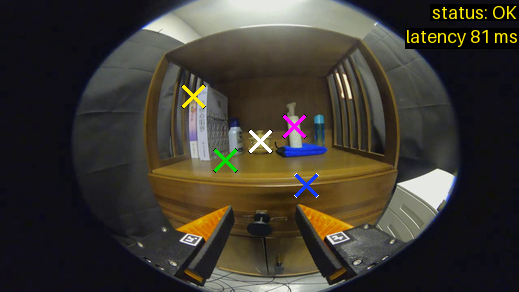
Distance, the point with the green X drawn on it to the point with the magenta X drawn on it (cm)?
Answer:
25.4 cm
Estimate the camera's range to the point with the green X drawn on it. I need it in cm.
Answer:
34.5 cm
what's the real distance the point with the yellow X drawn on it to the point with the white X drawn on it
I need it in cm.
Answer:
29.1 cm
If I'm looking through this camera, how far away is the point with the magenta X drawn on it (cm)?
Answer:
43.0 cm
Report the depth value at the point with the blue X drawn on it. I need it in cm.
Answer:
18.2 cm
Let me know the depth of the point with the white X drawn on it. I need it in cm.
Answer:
40.7 cm
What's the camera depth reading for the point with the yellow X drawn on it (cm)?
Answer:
36.5 cm
